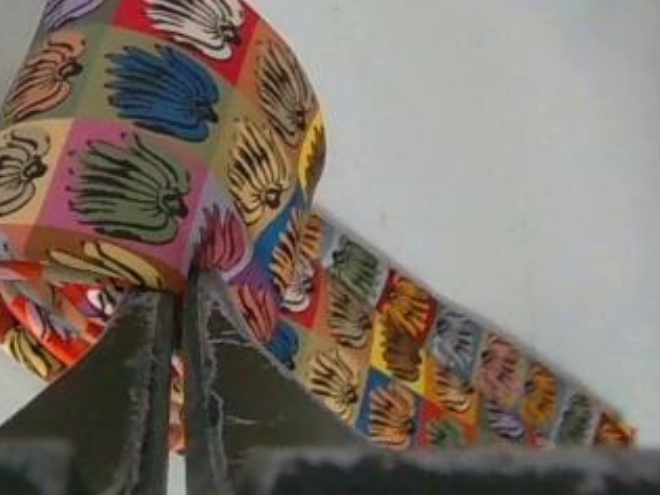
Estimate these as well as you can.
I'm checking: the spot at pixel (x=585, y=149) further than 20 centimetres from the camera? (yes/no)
Yes.
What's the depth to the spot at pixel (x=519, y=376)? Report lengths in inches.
It's roughly 11.2 inches from the lens.
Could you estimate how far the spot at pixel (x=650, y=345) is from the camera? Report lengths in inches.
Maybe 13.8 inches.
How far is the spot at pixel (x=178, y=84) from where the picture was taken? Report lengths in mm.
139 millimetres or so.
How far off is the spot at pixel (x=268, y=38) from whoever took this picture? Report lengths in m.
I'd say 0.156 metres.
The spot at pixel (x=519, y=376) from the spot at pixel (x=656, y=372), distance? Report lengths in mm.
Looks like 92 millimetres.
